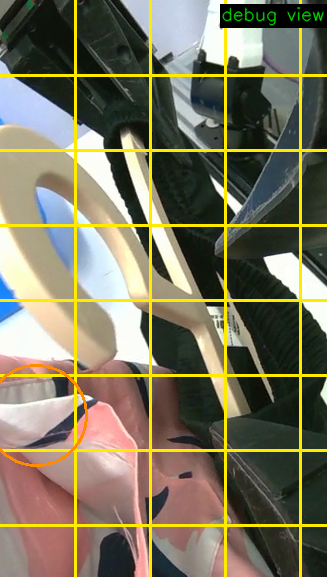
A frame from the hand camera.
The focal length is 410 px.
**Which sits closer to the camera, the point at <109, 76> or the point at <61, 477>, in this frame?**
point at <61, 477>

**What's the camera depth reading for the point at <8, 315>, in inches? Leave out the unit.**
25.0

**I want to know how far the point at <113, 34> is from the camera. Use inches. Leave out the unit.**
10.0

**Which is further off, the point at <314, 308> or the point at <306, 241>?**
point at <314, 308>

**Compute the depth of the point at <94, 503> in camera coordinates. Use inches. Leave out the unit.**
5.0

